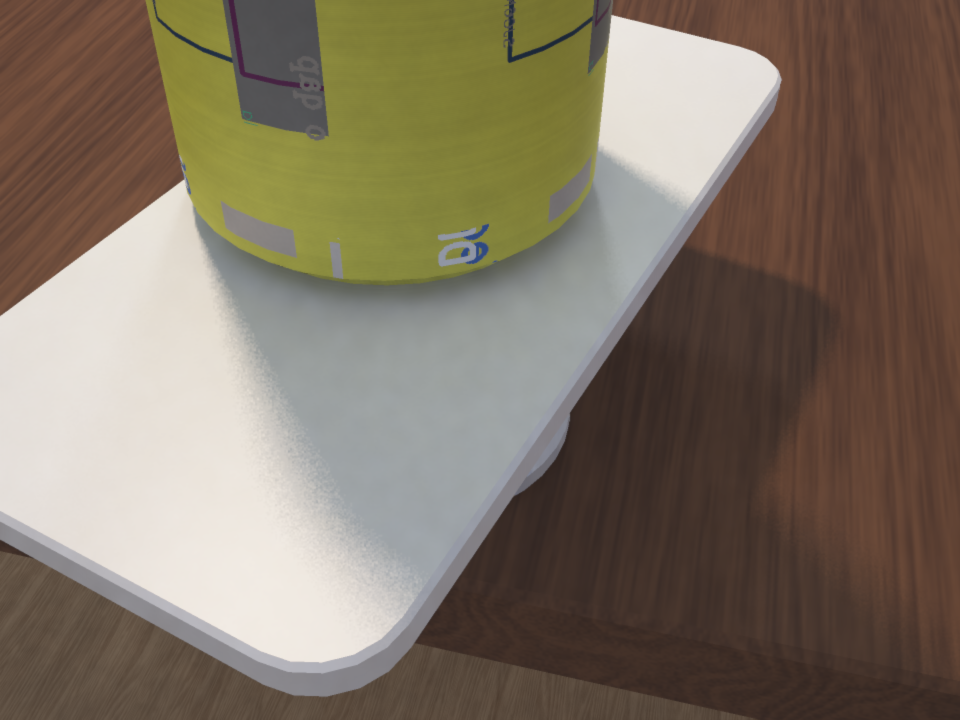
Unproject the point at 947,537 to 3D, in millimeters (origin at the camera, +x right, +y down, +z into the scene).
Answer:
(101, 38, 228)

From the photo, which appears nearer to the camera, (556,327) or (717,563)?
(556,327)

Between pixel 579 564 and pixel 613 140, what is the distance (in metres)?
0.092

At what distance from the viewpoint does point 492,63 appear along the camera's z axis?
16.1 centimetres

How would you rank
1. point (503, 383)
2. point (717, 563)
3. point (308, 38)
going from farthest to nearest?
point (717, 563) > point (503, 383) > point (308, 38)

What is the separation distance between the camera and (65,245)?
299 millimetres

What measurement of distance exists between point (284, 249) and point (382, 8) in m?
0.050

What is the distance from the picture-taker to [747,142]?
0.238 meters

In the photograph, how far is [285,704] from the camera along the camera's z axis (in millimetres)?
1071

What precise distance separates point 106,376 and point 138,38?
255 millimetres

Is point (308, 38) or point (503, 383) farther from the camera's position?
point (503, 383)

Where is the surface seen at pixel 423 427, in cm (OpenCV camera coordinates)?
(-0.9, 1.1, 16.8)

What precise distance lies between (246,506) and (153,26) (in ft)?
0.273

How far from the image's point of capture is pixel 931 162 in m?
0.335

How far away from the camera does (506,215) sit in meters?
0.183

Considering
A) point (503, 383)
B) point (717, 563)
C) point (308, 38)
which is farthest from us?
point (717, 563)

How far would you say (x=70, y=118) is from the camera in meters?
0.349

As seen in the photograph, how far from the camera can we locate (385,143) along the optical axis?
0.544 feet

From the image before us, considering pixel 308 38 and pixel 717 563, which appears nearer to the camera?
pixel 308 38

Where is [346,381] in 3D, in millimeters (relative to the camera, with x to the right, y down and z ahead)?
(-22, 4, 175)

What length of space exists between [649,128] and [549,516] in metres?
0.088

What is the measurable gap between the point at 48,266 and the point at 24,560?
3.338 feet

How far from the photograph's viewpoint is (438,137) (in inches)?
6.56
